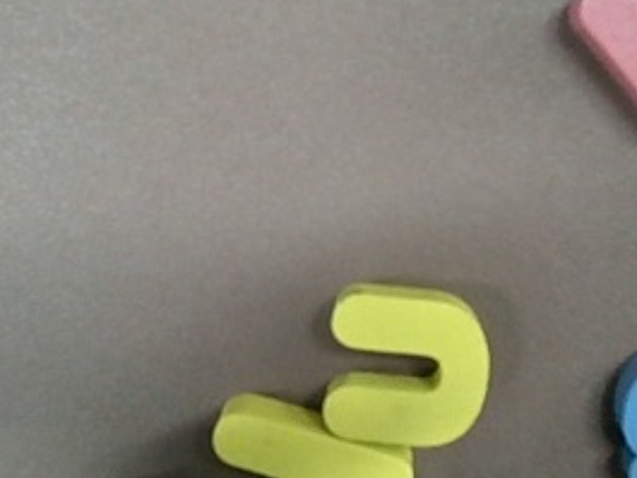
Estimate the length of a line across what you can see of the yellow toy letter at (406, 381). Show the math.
Physical size ≈ 2.4 cm
Edge pixels: (401, 442), (416, 289)
Size in pixels = √((416 - 401)² + (442 - 289)²) = 154 px
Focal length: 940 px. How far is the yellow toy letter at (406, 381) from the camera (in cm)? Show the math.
Distance from the camera = focal length × physical size / size in pixels = 940 × 2.4 / 154 = 14.6 cm
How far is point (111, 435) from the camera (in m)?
0.152
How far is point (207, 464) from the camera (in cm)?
15.3
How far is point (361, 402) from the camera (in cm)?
14.1
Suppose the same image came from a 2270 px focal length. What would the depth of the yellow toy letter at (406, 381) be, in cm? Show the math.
Distance from the camera = focal length × physical size / size in pixels = 2270 × 2.4 / 154 = 35.4 cm
